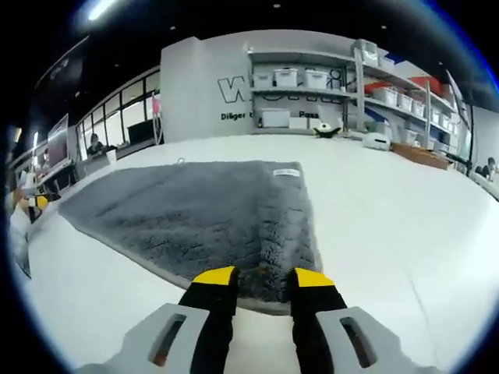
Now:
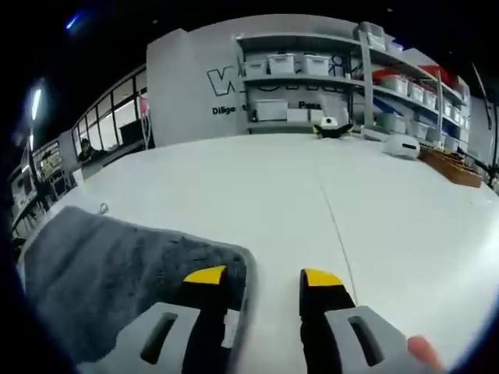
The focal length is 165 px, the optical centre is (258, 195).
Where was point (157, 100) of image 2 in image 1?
[169, 102]
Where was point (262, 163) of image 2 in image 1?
[283, 146]
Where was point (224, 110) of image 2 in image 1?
[231, 116]
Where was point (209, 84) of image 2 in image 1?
[219, 92]
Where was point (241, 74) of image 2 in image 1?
[249, 84]
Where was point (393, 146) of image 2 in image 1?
[368, 141]
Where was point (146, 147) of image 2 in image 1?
[158, 145]
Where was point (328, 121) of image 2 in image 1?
[324, 126]
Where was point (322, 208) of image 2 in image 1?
[319, 158]
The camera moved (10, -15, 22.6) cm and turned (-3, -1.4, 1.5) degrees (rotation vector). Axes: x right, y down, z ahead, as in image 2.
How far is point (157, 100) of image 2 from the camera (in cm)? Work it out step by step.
Match in image 1: (169, 102)
Lens distortion: too large to triangulate
Depth ~ 202.0 cm
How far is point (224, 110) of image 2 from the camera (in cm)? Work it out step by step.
Match in image 1: (231, 116)
Lens distortion: too large to triangulate
Depth ~ 220.3 cm
